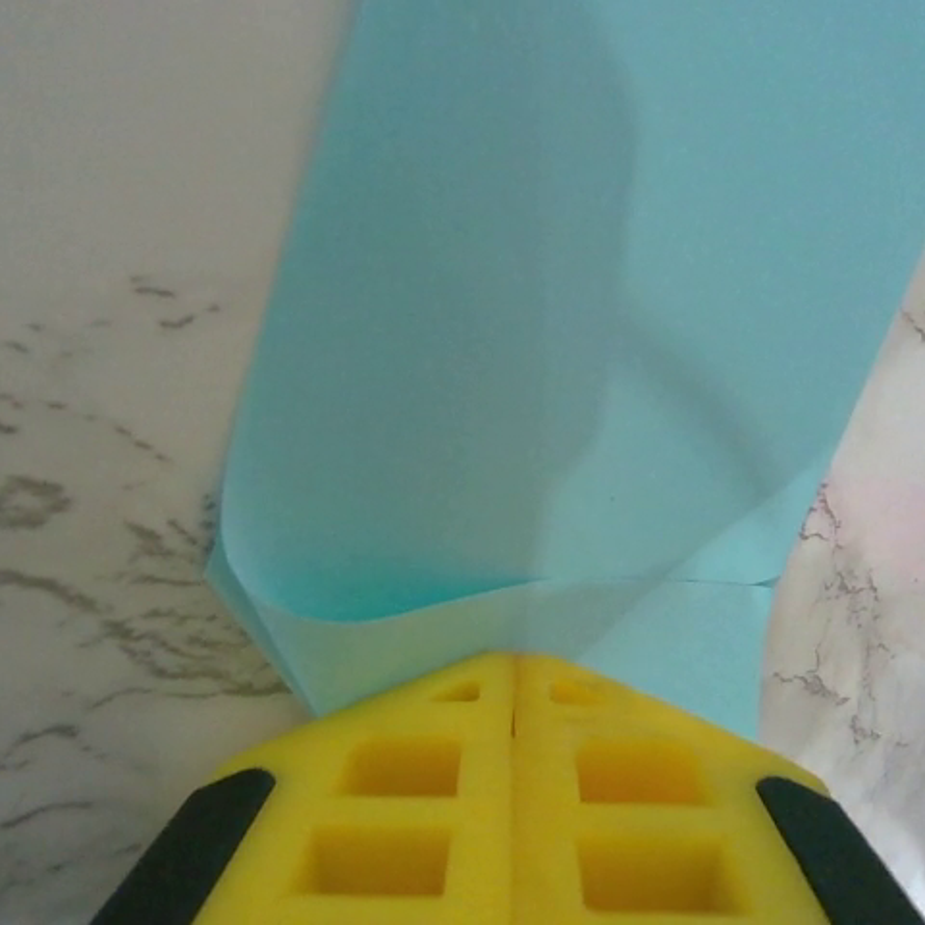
> how far is the teal paper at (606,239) in front of gripper along the direction its pointing
(in cm) Format: JSON
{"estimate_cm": 1.2}
> Work out how much the end effector should move sideways and vertically to point at the teal paper. (in cm) Format: JSON Count right and down as positive.
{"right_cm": 0.9, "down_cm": -5.4}
